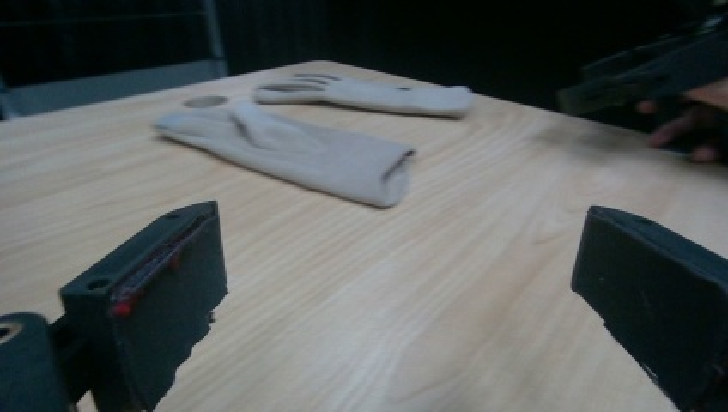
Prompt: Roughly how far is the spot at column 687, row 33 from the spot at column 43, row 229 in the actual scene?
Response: 47.7cm

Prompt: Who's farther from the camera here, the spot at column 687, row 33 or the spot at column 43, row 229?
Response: the spot at column 687, row 33

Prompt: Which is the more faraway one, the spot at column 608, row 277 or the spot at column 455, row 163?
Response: the spot at column 455, row 163

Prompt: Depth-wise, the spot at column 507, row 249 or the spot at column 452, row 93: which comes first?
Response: the spot at column 507, row 249

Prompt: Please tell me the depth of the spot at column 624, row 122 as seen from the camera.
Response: 39.2cm

